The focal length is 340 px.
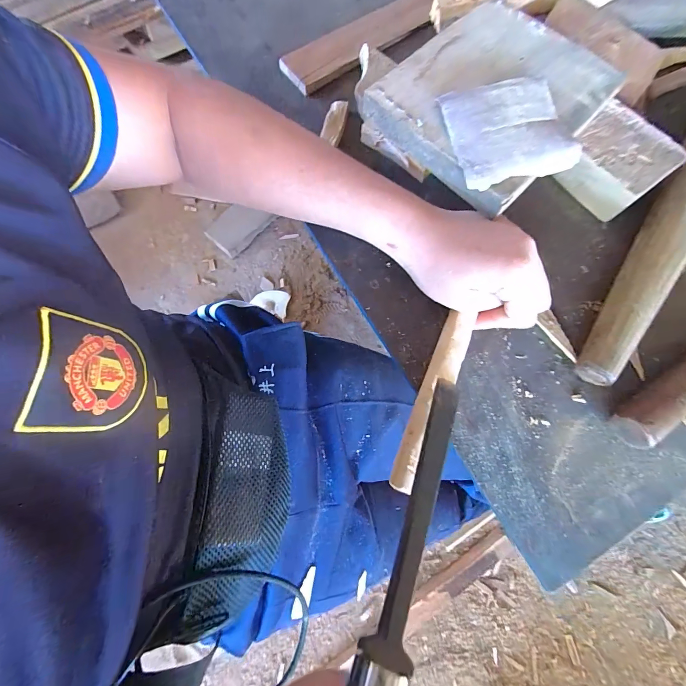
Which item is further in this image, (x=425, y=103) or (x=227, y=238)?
(x=227, y=238)

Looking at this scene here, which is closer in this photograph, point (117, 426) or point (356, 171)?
point (117, 426)

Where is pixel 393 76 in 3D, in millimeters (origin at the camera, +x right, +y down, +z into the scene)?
(40, -215, 272)

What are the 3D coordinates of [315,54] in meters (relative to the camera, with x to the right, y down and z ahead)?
(-0.029, -0.306, 0.359)

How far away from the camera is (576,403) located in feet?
0.906

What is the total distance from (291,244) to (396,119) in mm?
866

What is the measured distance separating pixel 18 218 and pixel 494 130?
11.97 inches

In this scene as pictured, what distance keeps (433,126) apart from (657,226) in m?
0.211

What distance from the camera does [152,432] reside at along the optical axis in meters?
0.252

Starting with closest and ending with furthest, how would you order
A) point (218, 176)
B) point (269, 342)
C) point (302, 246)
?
1. point (218, 176)
2. point (269, 342)
3. point (302, 246)

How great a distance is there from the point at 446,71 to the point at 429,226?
135mm

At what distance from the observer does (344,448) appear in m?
0.434

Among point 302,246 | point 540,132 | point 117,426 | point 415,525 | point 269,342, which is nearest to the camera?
point 415,525

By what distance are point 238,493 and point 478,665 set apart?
36.51 inches

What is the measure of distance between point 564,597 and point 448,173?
1.087 metres

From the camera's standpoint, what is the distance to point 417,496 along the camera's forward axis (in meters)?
0.201

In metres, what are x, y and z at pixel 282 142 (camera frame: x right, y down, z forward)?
(-0.049, -0.160, 0.271)

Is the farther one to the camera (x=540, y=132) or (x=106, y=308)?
(x=540, y=132)

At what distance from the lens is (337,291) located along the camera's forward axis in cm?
105.9

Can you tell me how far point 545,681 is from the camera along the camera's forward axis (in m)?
0.810

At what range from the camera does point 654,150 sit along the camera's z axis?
0.285 m

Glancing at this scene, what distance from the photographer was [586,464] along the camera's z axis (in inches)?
10.44

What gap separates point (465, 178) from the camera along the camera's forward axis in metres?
0.249
